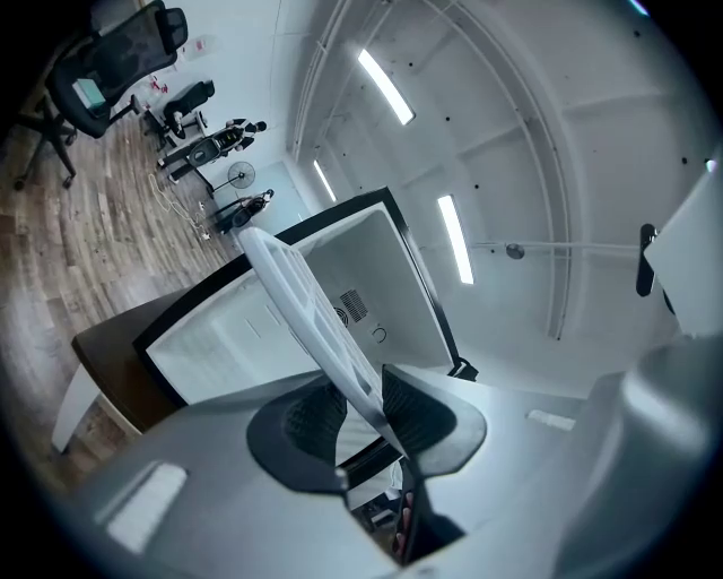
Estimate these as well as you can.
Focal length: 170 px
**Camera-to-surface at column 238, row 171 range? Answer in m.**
~2.98 meters

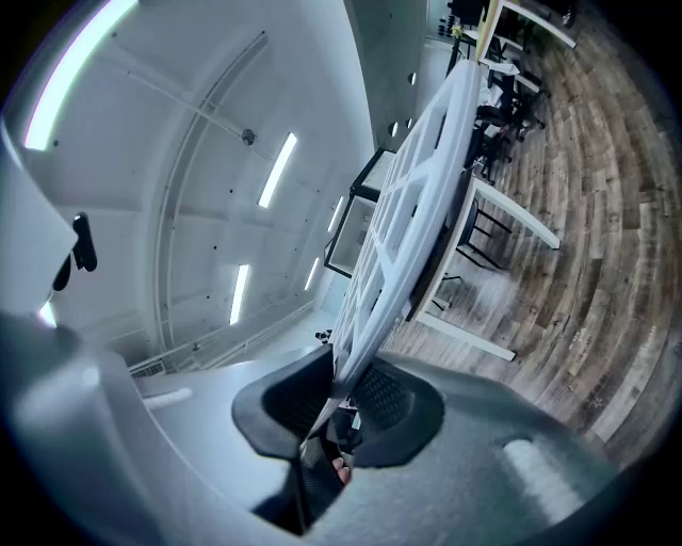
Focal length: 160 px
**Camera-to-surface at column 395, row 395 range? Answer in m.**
~0.06 meters

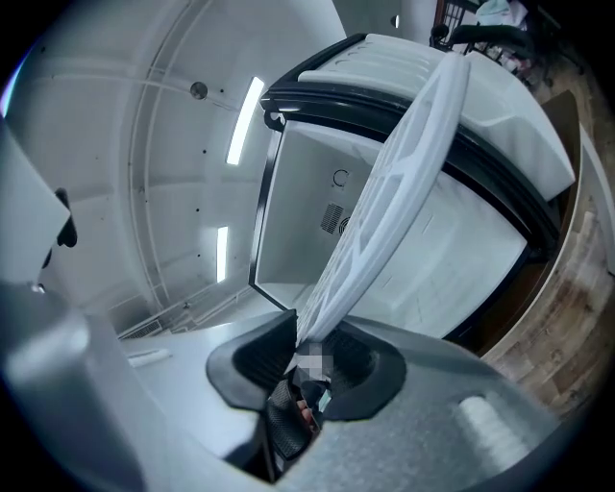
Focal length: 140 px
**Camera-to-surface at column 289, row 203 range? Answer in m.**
~0.29 meters

